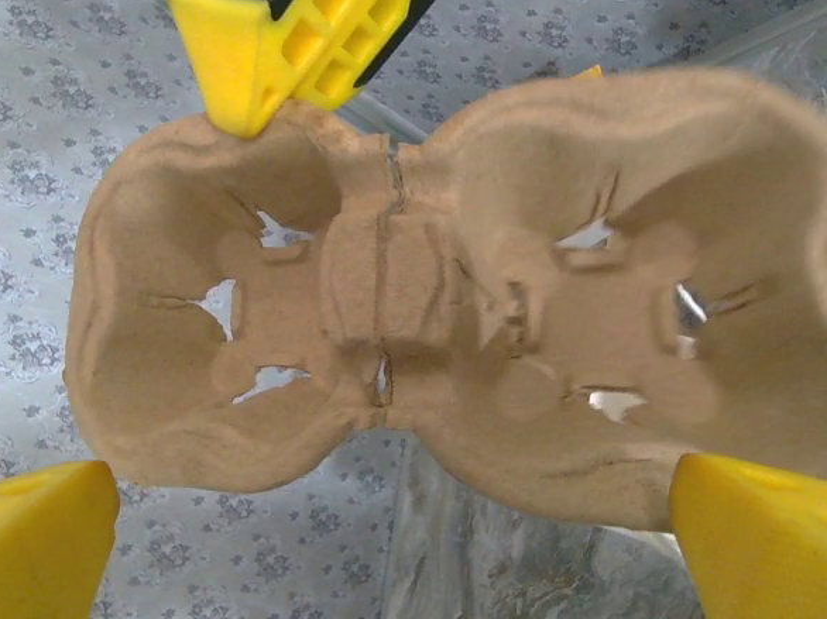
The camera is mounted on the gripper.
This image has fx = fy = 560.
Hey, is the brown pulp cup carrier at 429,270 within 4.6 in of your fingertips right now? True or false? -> true
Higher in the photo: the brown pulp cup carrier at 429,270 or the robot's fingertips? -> the brown pulp cup carrier at 429,270
